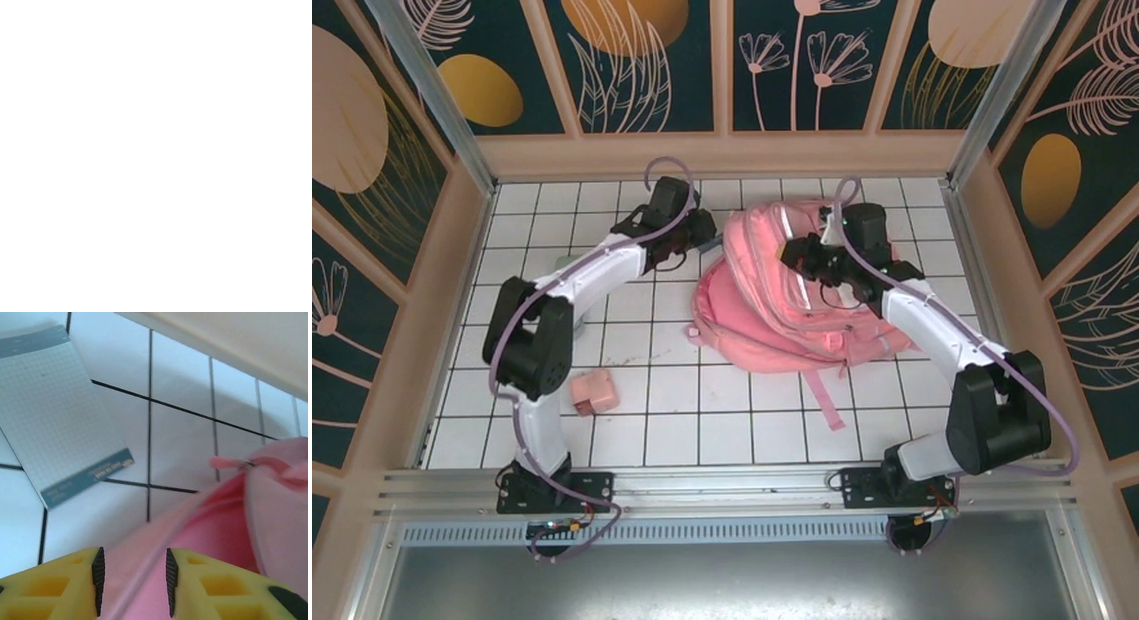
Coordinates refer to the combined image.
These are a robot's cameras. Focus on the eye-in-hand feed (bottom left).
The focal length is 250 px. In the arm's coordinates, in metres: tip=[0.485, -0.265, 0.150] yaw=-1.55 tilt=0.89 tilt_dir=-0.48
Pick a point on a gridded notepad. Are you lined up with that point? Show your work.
Gridded notepad: at (43, 415)
Spot straight below the gripper: (50, 550)
Offset right in the picture ≈ -0.018 m
Offset up in the picture ≈ 0.114 m
Picture right, in the arm's axes = (cos(yaw), sin(yaw)) = (cos(-1.55), sin(-1.55)) = (0.021, -1.000)
Picture up, in the arm's axes = (-sin(yaw), cos(yaw)) = (1.000, 0.021)
Move = offset right · picture right + offset up · picture up = -0.018 · (0.021, -1.000) + 0.114 · (1.000, 0.021) = (0.114, 0.020) m
Goal = tip + move = (0.485, -0.265) + (0.114, 0.020) = (0.599, -0.245) m
Length of the move = √(0.114² + 0.020²) = 0.116 m
Lined up (within 0.02 m)? 0.116 ≥ 0.02, so no
